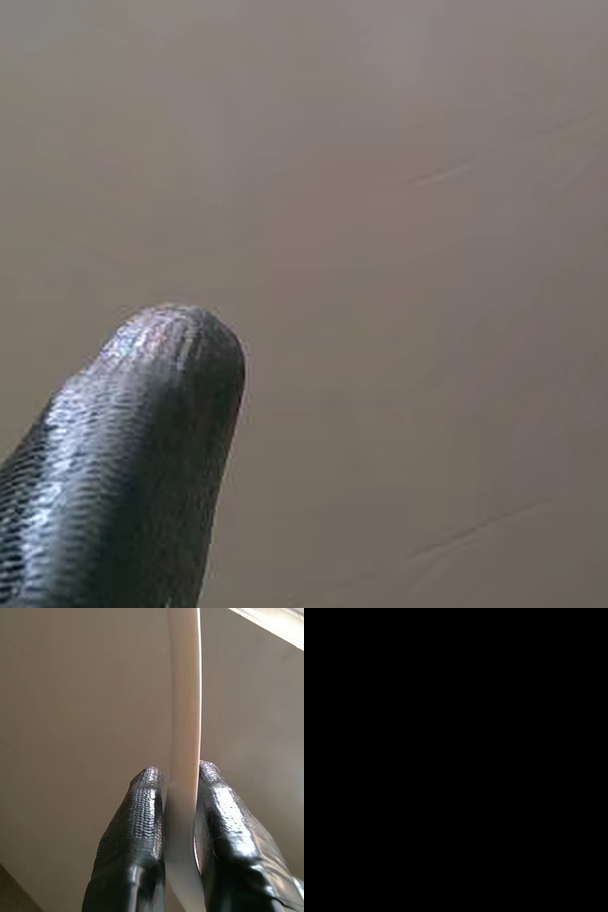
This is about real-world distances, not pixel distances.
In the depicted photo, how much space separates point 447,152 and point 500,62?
5.1cm

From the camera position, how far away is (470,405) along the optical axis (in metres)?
0.505

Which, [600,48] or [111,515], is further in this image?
[600,48]

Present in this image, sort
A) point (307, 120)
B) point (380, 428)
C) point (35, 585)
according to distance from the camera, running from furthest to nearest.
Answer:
point (380, 428) → point (307, 120) → point (35, 585)

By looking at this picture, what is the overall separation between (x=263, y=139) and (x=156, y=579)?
13.71 inches

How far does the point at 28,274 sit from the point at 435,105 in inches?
8.16

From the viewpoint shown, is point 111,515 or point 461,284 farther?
point 461,284

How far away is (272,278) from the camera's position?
441mm

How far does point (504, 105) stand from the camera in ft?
1.391

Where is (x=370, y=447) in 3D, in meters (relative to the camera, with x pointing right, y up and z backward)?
(0.038, -0.082, -0.502)

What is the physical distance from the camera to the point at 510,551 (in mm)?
568

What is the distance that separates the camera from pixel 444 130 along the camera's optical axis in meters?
0.424

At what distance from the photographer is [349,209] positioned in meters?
0.433

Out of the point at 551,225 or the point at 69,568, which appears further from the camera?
the point at 551,225

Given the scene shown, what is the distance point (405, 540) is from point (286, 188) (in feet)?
0.812

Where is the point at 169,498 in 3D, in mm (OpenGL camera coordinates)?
(-11, -17, -78)

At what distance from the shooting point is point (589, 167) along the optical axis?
0.449m

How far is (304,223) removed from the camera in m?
0.431

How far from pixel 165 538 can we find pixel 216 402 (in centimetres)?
2.1

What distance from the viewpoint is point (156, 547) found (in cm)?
7.4

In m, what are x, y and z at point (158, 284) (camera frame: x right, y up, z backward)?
(-0.069, 0.010, -0.431)

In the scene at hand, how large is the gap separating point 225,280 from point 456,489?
8.10 inches

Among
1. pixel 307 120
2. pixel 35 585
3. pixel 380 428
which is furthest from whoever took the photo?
pixel 380 428
